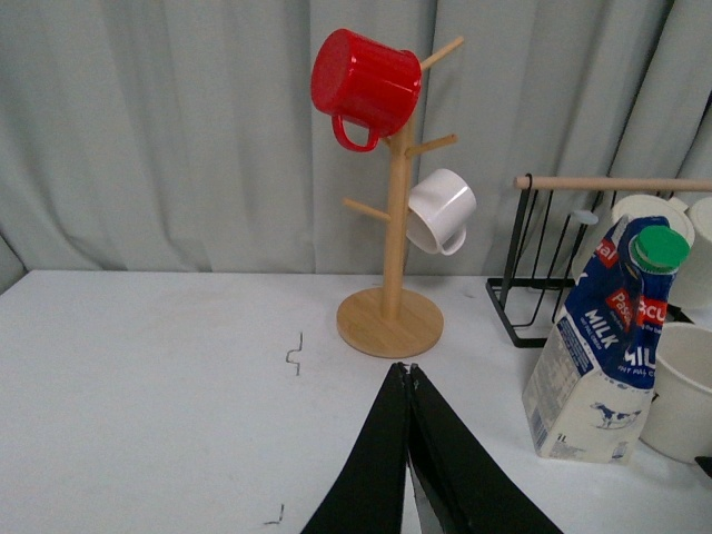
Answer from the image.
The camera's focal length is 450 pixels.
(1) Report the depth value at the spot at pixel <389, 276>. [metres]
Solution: approximately 0.488 m
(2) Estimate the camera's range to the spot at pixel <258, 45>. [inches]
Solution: approximately 17.5 in
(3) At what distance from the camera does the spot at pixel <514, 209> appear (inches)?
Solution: approximately 22.2 in
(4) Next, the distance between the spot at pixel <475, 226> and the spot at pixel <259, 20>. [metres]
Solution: approximately 0.339 m
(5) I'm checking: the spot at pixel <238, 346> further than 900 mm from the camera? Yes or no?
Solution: no
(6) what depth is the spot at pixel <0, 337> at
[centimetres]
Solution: approximately 49.4 cm
